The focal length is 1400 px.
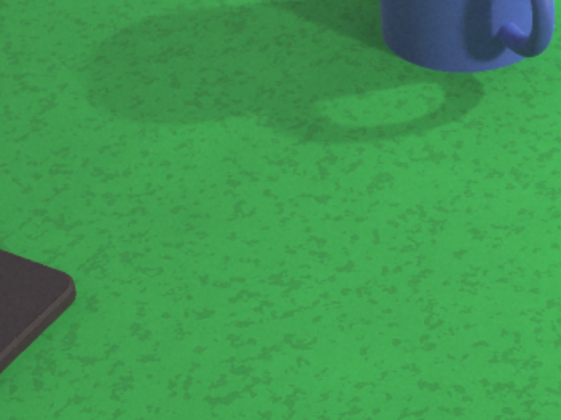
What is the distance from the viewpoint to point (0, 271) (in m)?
0.564

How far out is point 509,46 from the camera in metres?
0.639

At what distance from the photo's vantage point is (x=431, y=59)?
65.8 cm

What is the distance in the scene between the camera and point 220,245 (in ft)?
1.887

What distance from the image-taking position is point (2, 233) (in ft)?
1.956

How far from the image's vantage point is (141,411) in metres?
0.508

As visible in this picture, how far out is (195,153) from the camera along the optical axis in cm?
62.7
